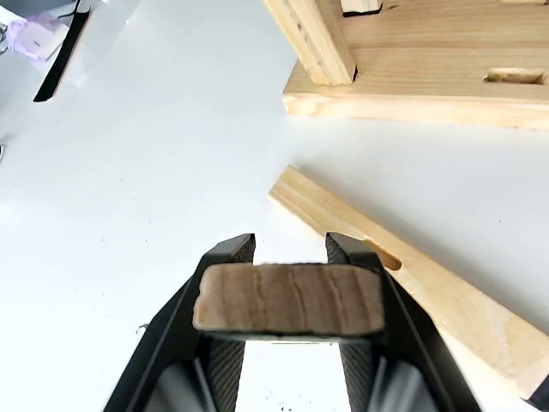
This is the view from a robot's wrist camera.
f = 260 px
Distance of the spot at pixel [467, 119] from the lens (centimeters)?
20.4 cm
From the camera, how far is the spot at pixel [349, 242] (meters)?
0.086 m
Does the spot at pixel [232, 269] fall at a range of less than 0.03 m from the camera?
no
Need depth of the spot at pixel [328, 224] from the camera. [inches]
7.9 in
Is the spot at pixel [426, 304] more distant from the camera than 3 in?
yes
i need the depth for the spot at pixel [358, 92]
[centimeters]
22.9 cm
